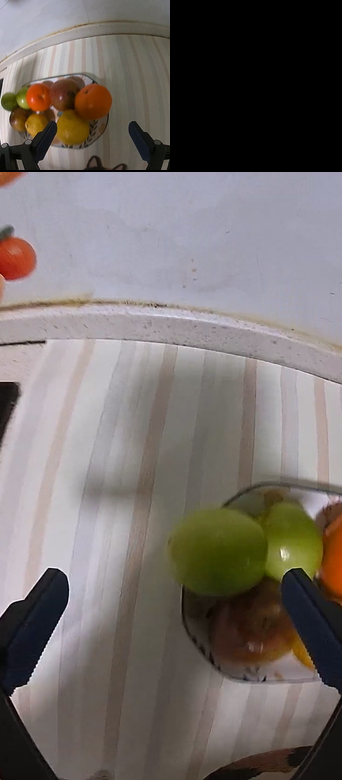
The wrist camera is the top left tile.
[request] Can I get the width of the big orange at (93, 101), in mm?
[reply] About 62mm, judging by the image.
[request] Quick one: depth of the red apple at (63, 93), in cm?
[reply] Roughly 15.8cm.
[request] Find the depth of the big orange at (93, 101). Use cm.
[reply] 13.8cm from the camera.
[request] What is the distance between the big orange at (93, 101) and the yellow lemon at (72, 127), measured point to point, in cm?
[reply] Best guess: 5.3cm.
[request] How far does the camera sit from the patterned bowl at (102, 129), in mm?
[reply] Maybe 170mm.
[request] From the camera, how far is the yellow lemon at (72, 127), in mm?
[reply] Its depth is about 142mm.
